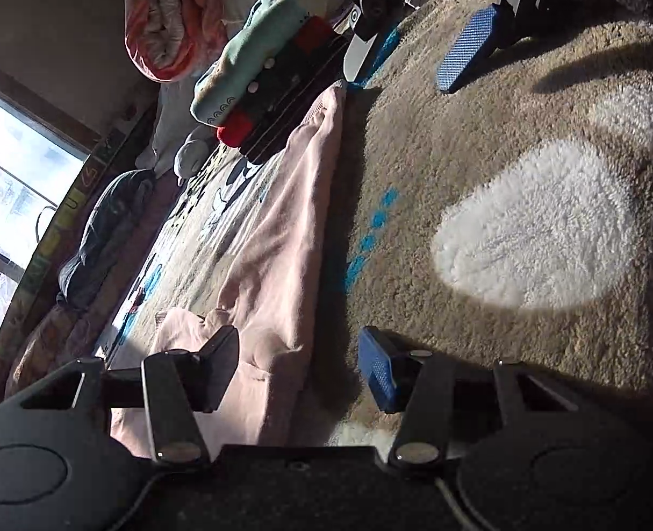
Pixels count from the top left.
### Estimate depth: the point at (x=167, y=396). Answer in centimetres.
7.7 centimetres, roughly.

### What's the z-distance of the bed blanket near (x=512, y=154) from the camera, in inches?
Looks like 5.6 inches.

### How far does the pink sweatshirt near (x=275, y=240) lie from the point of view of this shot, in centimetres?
26.4 centimetres.

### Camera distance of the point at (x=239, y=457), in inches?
Looks like 2.4 inches.

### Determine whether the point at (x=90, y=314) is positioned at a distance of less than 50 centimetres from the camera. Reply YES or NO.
NO.

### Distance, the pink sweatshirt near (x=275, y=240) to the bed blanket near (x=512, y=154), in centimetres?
Best guess: 16.4 centimetres.

